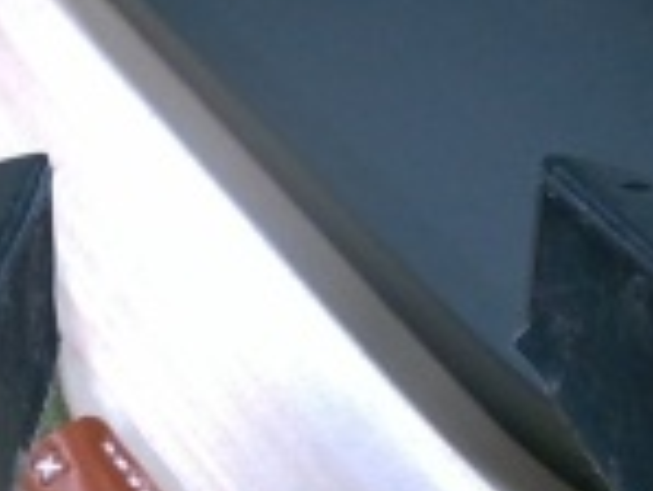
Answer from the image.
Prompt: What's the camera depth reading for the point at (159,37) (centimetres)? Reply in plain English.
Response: The distance between the lens and the point at (159,37) is 19.4 centimetres.

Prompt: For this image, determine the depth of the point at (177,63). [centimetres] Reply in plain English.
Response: From the lens, the point at (177,63) is about 19.8 centimetres away.

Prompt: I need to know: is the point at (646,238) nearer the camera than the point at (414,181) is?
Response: yes

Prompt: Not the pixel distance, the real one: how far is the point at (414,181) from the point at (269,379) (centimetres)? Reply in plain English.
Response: From the point at (414,181) to the point at (269,379) it is 4.8 centimetres.

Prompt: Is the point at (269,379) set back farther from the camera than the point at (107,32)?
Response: no

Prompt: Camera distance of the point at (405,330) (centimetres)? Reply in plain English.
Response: From the look of it, the point at (405,330) is 17.9 centimetres from the camera.

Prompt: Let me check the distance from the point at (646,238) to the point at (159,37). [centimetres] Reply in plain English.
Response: The estimated distance from the point at (159,37) to the point at (646,238) is 13.1 centimetres.

